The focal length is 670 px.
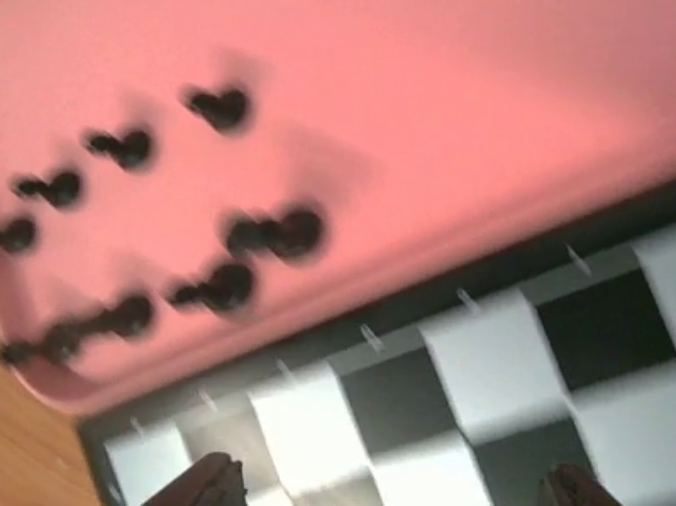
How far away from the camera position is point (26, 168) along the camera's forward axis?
0.270 meters

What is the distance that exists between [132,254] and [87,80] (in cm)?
6.8

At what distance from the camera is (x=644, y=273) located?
0.166 meters

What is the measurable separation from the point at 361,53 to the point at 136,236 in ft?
0.350

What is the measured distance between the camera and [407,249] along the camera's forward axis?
20.4cm

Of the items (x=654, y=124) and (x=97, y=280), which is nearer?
(x=654, y=124)

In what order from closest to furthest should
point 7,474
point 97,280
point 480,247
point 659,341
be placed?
point 659,341, point 480,247, point 97,280, point 7,474

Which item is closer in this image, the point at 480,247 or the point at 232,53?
the point at 480,247

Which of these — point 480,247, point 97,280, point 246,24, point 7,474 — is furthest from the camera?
point 7,474

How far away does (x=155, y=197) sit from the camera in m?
0.245

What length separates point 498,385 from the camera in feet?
0.599

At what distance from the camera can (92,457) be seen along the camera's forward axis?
0.803 ft

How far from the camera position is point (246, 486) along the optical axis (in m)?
0.218

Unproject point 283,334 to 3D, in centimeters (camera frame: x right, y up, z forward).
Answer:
(-1.7, -2.6, 21.2)

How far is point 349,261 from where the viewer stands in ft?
0.701

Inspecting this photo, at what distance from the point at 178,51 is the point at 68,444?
0.522 ft

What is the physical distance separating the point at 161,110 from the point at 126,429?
11.3 cm

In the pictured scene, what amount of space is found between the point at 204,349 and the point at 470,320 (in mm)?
95

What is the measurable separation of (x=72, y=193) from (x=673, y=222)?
207 mm

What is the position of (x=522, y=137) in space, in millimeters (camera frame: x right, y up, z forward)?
(54, 34, 190)

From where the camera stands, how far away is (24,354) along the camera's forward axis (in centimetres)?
24.3

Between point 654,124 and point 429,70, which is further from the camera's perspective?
point 429,70

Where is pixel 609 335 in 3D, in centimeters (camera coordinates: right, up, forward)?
(7.2, -2.2, 17.0)
